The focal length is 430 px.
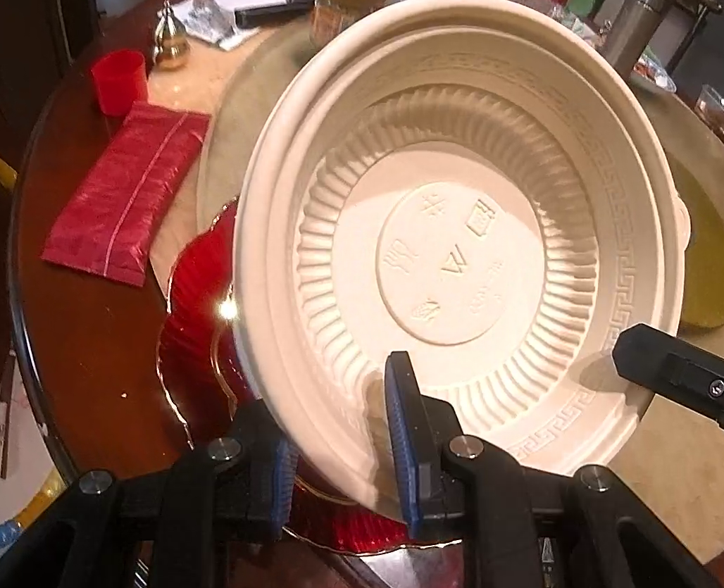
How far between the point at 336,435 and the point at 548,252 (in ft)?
0.345

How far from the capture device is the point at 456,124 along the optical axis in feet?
0.435

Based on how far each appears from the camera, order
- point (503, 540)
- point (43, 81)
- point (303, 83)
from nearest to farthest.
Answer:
point (503, 540), point (303, 83), point (43, 81)

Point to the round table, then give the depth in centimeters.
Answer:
[82,326], 23.8 centimeters

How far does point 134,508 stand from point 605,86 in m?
0.165

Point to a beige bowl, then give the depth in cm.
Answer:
(462,227), 14.1 cm

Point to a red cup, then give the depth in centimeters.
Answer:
[118, 81], 30.5 centimeters

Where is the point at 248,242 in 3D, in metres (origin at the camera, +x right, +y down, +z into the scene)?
(-0.022, -0.010, 0.082)

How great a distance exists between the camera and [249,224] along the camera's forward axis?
0.269ft

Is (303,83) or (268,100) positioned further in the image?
(268,100)

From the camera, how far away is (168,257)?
276mm

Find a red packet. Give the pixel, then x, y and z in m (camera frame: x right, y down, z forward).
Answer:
(124, 192), at (-0.173, -0.071, 0.276)

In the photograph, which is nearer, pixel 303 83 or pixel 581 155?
pixel 303 83

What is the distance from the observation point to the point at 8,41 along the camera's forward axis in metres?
0.740

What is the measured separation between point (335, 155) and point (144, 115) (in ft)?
0.983

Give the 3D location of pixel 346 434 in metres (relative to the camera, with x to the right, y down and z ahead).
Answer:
(-0.003, 0.031, 0.092)

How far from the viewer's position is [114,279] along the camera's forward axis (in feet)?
0.850

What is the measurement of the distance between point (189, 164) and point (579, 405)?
0.310m

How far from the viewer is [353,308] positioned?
0.129 m

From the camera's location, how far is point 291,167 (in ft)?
0.290

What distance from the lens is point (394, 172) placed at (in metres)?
0.131
